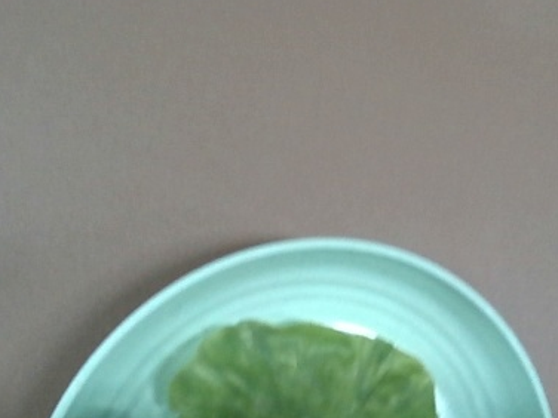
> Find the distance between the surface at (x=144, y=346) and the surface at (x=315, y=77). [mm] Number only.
125
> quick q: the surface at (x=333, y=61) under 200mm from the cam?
No
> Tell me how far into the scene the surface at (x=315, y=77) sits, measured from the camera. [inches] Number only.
9.5
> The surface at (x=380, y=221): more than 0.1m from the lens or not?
Yes
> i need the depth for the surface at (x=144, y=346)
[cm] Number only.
19.2
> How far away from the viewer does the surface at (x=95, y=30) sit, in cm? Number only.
22.4
